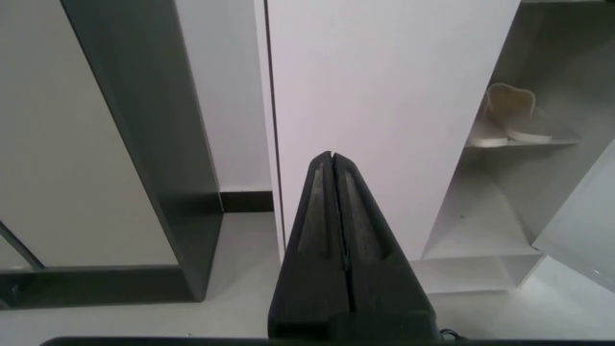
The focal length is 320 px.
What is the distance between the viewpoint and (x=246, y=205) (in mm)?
771

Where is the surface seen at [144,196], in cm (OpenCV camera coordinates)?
(-21.2, 2.6, 41.5)

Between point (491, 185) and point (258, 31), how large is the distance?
0.587 meters

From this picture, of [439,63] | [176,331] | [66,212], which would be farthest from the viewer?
[176,331]

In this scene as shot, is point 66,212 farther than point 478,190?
No

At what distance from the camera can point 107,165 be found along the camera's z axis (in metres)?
0.380

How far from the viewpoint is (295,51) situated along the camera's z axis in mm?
293

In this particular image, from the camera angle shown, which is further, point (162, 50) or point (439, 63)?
point (162, 50)

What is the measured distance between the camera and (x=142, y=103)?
0.388 meters

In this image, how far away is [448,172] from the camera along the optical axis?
0.401 m

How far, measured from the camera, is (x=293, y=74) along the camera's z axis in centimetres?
30.7

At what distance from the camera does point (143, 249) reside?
19.24 inches

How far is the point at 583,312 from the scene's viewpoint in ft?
2.007

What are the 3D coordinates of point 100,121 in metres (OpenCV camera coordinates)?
(-0.222, -0.060, 0.340)

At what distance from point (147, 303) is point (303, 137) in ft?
1.604

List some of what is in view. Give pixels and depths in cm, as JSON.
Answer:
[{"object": "pale slipper", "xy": [512, 109], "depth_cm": 50.0}, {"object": "floor", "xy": [231, 287], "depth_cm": 64.9}]

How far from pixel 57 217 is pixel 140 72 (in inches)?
9.49

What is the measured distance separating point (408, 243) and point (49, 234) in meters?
0.539
